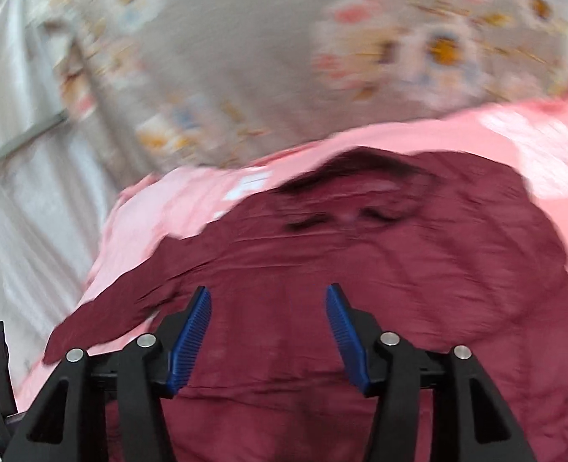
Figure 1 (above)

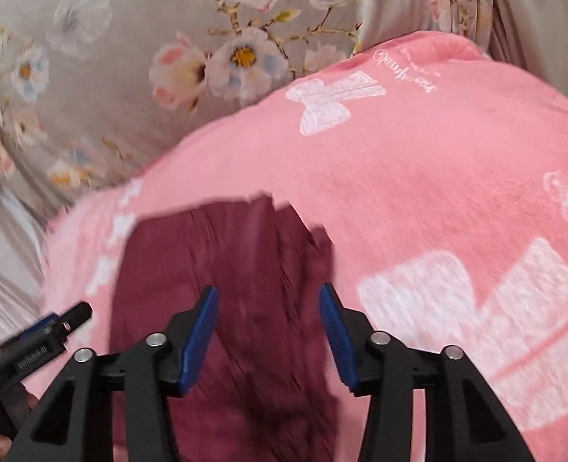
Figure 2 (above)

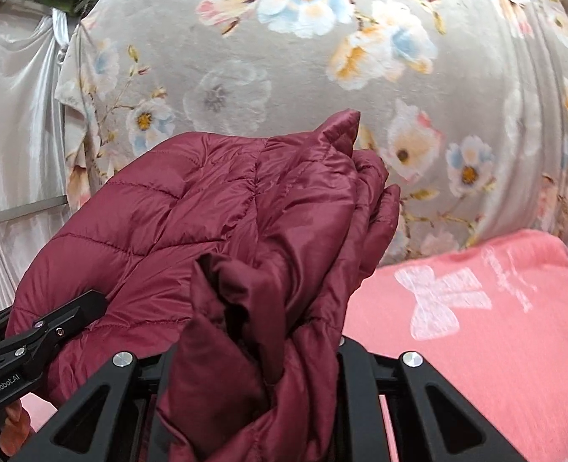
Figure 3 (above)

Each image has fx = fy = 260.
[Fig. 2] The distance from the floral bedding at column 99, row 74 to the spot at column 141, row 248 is 55.4 centimetres.
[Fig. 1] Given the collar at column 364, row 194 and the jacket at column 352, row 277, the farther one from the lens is the collar.
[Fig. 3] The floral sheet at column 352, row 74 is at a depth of 48.1 centimetres.
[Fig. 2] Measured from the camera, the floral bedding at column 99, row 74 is 44.5 centimetres away.
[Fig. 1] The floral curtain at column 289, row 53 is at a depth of 39.6 centimetres.
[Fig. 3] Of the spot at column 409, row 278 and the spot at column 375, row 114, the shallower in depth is the spot at column 375, row 114.
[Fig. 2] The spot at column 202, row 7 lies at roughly 41.3 centimetres from the camera.
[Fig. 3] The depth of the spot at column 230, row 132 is 54.8 centimetres.
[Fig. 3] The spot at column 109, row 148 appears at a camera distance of 62.6 centimetres.
